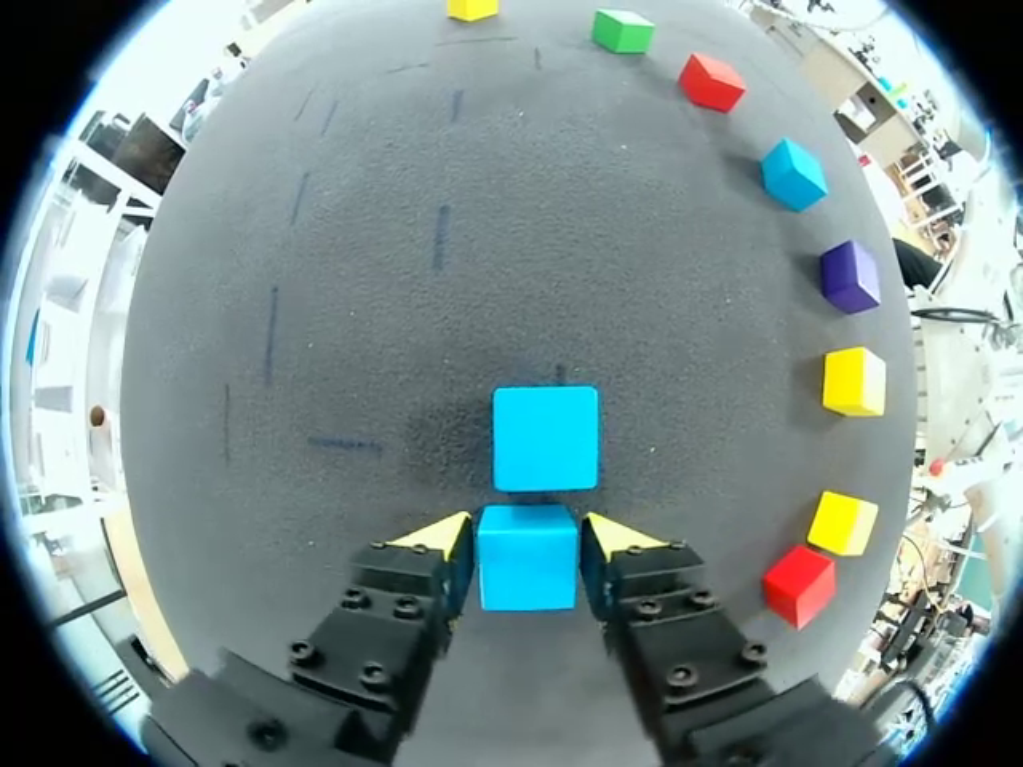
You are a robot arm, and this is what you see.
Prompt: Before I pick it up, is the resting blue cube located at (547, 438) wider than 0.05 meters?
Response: no

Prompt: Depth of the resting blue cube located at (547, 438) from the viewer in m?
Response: 0.096 meters

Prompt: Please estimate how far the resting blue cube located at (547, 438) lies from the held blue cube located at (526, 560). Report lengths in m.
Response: 0.037 meters

